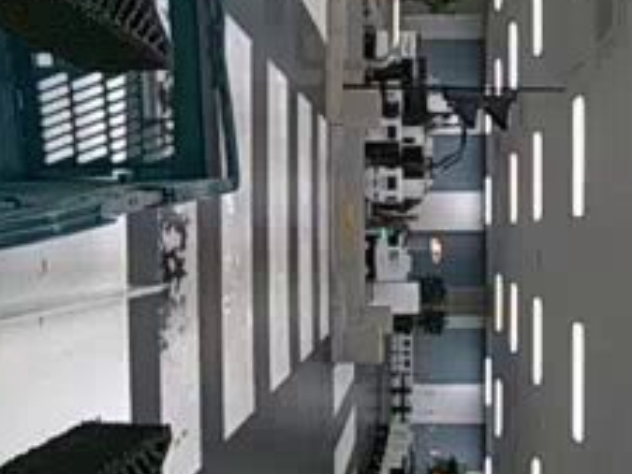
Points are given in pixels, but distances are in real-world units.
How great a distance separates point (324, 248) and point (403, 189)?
352.2 centimetres

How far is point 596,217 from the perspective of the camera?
550.1 centimetres

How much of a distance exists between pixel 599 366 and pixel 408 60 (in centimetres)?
525.3

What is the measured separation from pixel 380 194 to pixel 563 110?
10.627 ft

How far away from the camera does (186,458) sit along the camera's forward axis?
9.032ft

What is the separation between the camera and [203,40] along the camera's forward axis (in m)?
0.488

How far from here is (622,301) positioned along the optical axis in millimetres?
4757

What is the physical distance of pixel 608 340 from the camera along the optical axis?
5147 millimetres

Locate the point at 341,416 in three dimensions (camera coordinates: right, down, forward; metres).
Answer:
(0.322, 2.159, 7.292)

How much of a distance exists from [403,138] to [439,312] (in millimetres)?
5494

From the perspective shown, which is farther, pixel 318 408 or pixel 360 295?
pixel 360 295

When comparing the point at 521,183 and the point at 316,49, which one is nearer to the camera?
the point at 316,49

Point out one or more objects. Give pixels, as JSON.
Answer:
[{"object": "crate", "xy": [57, 214]}]

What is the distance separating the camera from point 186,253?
2775 millimetres

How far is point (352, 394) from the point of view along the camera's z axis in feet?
27.859

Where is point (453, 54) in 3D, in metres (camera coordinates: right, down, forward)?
(3.134, -4.139, 13.549)

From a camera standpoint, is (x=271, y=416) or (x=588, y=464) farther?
(x=588, y=464)

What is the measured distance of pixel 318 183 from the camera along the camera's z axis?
597.4cm
